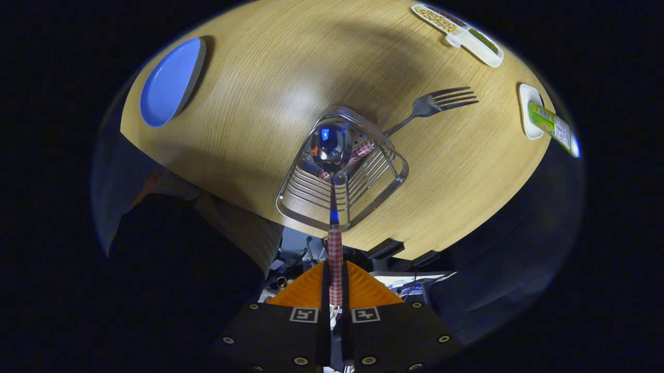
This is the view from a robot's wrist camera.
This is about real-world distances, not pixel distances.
pixel (386,79) to pixel (292,247) straight line: 862 millimeters.
pixel (369,293) camera depth: 81 millimeters.
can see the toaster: No.
